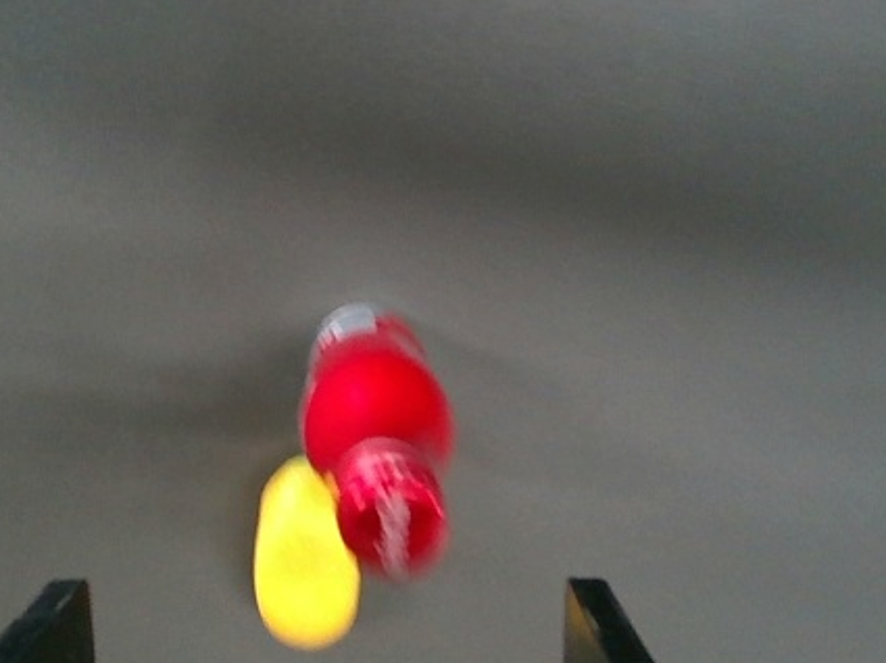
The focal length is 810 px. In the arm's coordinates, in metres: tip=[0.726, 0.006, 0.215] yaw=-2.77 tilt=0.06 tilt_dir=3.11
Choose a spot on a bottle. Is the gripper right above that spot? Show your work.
Bottle: at (374, 409)
Where the gripper would land: (322, 454)
Offset right in the image ≈ 0.016 m
Offset up in the image ≈ 0.013 m
Image right, in the arm's axes = (cos(yaw), sin(yaw)) = (cos(-2.77), sin(-2.77)) = (-0.932, -0.363)
Image up, in the arm's axes = (-sin(yaw), cos(yaw)) = (0.363, -0.932)
Move = offset right × image right + offset up × image up = 0.016 × (-0.932, -0.363) + 0.013 × (0.363, -0.932) = (-0.010, -0.018) m
New position = tip + move = (0.726, 0.006) + (-0.010, -0.018) = (0.716, -0.012) m
Length of the move = √((-0.010)² + (-0.018)²) = 0.021 m
Lined up (within 0.02 m)? 0.021 ≥ 0.02, so no
